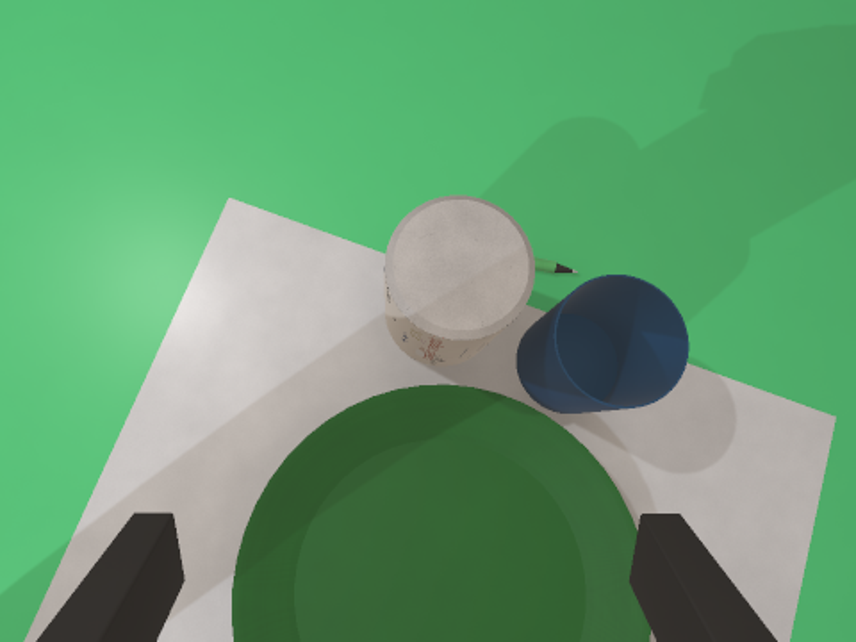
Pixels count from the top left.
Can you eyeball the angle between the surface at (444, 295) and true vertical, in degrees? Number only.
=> 90
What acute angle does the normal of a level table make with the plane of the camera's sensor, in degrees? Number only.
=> 78
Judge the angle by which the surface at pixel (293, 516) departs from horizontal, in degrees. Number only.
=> 24
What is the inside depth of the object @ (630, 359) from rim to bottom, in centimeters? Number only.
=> 8.7
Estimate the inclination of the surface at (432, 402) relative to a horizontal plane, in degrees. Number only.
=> 24
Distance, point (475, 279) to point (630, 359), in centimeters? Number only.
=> 14.1
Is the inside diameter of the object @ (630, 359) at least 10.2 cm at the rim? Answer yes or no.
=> no
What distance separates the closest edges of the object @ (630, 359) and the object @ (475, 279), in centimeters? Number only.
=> 1.8
